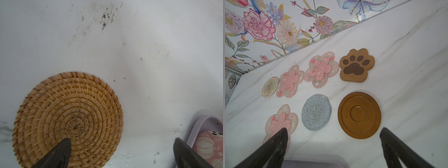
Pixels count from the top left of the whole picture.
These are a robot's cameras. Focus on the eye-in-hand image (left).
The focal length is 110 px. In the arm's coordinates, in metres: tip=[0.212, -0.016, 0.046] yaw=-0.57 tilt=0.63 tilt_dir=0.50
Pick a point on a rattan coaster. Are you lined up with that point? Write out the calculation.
Rattan coaster: pixel (68, 122)
Going straight down, the gripper lands at: (111, 132)
Offset right in the image ≈ -0.047 m
Offset up in the image ≈ 0.015 m
Image right, in the arm's axes = (cos(yaw), sin(yaw)) = (cos(-0.57), sin(-0.57)) = (0.842, -0.540)
Image up, in the arm's axes = (-sin(yaw), cos(yaw)) = (0.540, 0.842)
Move = offset right * image right + offset up * image up = -0.047 * (0.842, -0.540) + 0.015 * (0.540, 0.842) = (-0.031, 0.038) m
Goal = tip + move = (0.212, -0.016) + (-0.031, 0.038) = (0.181, 0.022) m
Distance to move = sqrt((-0.031)^2 + 0.038^2) = 0.049 m
Lined up (within 0.02 m)? 0.049 >= 0.02, so no
